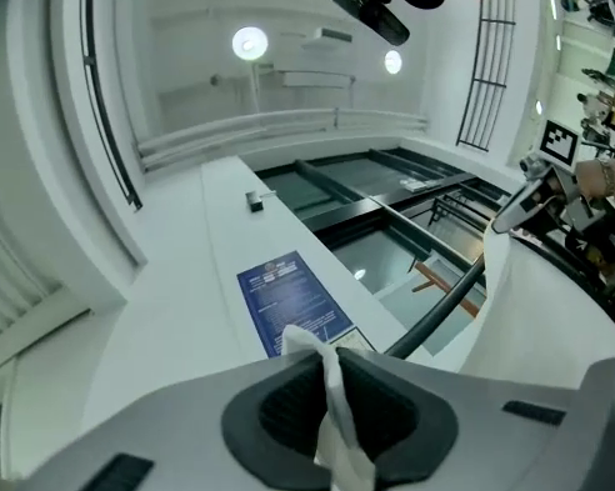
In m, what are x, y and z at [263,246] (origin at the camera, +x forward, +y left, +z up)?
(0.963, 0.227, -0.005)

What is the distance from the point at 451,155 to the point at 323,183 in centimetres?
272.9

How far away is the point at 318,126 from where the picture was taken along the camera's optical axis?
10.489 ft

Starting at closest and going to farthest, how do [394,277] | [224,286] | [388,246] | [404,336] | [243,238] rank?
[404,336], [224,286], [243,238], [394,277], [388,246]

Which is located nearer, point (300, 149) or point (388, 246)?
point (388, 246)

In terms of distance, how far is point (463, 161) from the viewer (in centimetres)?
271.4

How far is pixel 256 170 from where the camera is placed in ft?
9.535

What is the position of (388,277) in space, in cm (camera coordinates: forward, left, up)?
(125.2, -57.1, -23.0)

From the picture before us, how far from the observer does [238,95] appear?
2.938 meters

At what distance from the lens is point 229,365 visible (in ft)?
1.753

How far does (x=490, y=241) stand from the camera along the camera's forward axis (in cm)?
21.6

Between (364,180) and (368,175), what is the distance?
27.7cm

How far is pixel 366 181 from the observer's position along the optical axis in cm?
268.7

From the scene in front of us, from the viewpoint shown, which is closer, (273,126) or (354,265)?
(354,265)

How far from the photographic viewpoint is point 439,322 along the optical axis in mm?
211

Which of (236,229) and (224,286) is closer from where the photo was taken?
(224,286)

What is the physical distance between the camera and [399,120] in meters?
3.800

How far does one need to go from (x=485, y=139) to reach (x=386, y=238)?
428.9 centimetres

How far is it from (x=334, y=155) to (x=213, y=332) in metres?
3.525

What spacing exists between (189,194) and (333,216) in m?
1.367

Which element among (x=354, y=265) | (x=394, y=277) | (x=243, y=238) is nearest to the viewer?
(x=243, y=238)

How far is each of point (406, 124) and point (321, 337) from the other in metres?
5.358

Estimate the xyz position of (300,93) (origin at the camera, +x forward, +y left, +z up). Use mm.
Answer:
(3072, 198, 2879)
